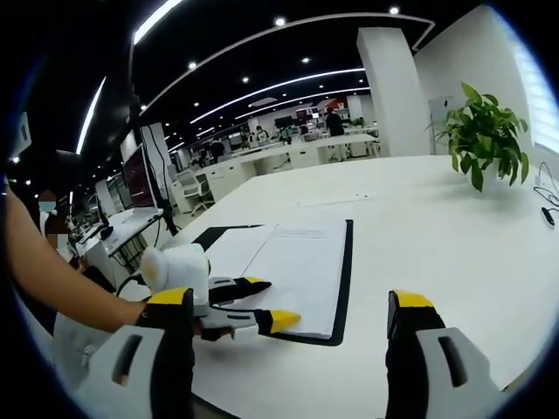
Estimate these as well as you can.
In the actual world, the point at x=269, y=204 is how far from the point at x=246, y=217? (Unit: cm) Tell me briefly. Between the point at x=269, y=204 and the point at x=246, y=217, the distance is 10.8 centimetres.
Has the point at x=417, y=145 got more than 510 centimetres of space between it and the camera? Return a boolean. False
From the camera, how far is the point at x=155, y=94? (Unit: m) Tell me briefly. The distance between the lens and the point at x=155, y=94 is 2.419 metres.
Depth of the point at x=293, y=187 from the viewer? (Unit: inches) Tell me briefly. The point at x=293, y=187 is at a depth of 32.0 inches.
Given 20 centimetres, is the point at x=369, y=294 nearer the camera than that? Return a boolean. False
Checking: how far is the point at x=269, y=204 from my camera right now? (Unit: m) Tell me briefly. From the viewpoint of this photo, the point at x=269, y=204 is 0.689 metres away.
